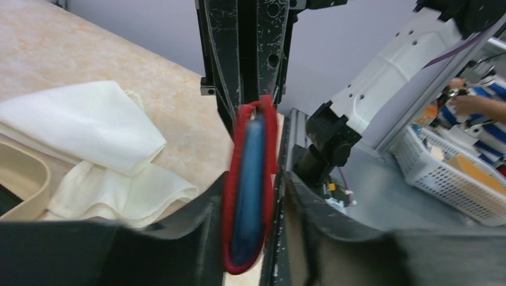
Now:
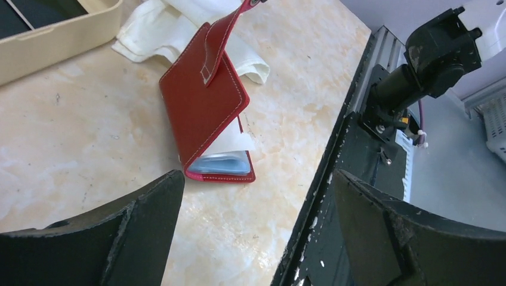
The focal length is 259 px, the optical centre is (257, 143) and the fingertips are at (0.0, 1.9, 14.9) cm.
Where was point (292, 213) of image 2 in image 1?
out of view
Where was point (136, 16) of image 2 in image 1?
[65, 184]
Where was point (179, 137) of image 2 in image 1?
out of view
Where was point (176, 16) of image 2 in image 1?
[104, 170]
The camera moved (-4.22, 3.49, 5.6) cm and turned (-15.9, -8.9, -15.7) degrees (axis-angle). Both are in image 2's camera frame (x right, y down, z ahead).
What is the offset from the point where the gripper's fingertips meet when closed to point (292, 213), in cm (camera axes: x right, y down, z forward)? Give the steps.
Same point in image 1: out of view, so can't triangulate
Depth ≈ 26.0 cm
Right of the camera = (x − centre x) × depth / focal length = (292 − 257) × 26.0 / 259 = 3.5 cm
Down from the camera = (y − centre y) × depth / focal length = (213 − 143) × 26.0 / 259 = 7.0 cm
From the fingertips = (right, down, depth) − fingertips = (3.5, 7.0, 26.0) − (0.0, 1.9, 14.9) = (3.5, 5.1, 11.1) cm
Between the fingers? no
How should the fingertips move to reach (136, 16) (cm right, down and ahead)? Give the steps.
Same point in image 1: (65, 184)
Lens distortion: small
Without the rotation = (65, 184) rotated by (15.9, 8.9, 15.7) degrees = (124, 67)
Parallax in y = 67 − 16 = 51 px
Pixels from centre = 67 − 143 = -76 px
Depth = (focal length × move down − pixels from centre × move ahead) / parallax = (259 × 3.49 − (-76) × 5.6) / 51 = (903.91 − (-425.6)) / 51 = 1329.51 / 51 = 26.1 cm
Right of the camera ≈ -12.4 cm
Down from the camera ≈ -13.0 cm
From the fingertips = (right, down, depth) − fingertips = (-12.4, -13.0, 26.1) − (0.0, 1.9, 14.9) = (-12.4, -14.9, 11.2) cm
Between the fingers? no
